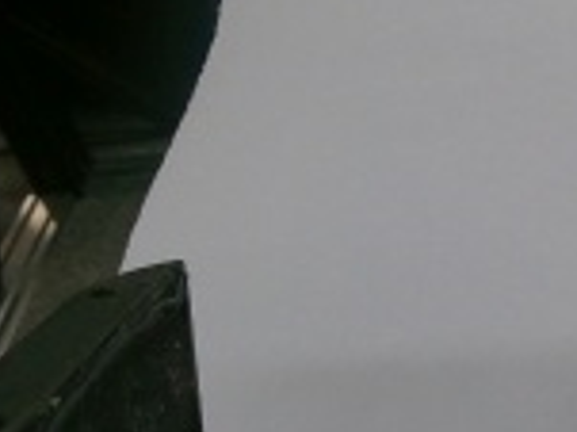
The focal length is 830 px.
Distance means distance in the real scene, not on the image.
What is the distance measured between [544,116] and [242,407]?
0.113m

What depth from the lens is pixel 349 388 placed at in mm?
164

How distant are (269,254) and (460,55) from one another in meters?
0.093

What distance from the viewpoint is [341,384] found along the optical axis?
16.5cm

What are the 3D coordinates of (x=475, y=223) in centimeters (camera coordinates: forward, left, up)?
(19.2, -4.4, -0.2)

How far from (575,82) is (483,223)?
63mm

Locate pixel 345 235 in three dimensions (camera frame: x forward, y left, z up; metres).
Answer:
(0.199, -0.014, -0.005)

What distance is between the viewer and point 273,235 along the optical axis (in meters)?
0.204

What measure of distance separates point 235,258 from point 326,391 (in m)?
0.046

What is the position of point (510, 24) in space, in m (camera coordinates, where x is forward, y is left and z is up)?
(0.256, -0.069, 0.060)

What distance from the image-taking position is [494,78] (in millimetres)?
236

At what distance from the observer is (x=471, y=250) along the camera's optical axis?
18.6 centimetres

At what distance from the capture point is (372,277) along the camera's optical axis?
0.187 m

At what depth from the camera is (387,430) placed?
0.155 m

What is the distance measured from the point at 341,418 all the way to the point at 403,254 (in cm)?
4.7

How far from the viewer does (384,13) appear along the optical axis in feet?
0.904

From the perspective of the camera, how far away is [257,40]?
280mm
